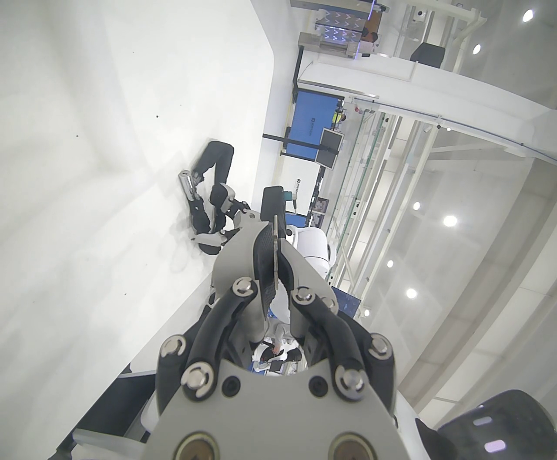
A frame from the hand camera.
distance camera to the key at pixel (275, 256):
0.123 meters.
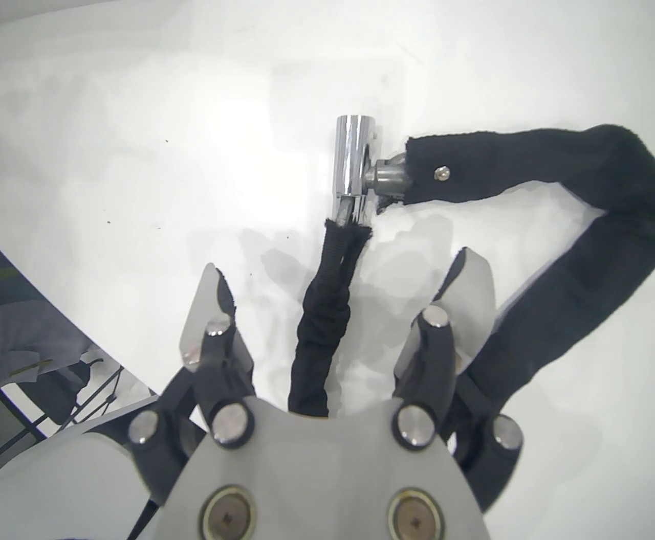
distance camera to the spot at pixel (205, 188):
0.148 meters.
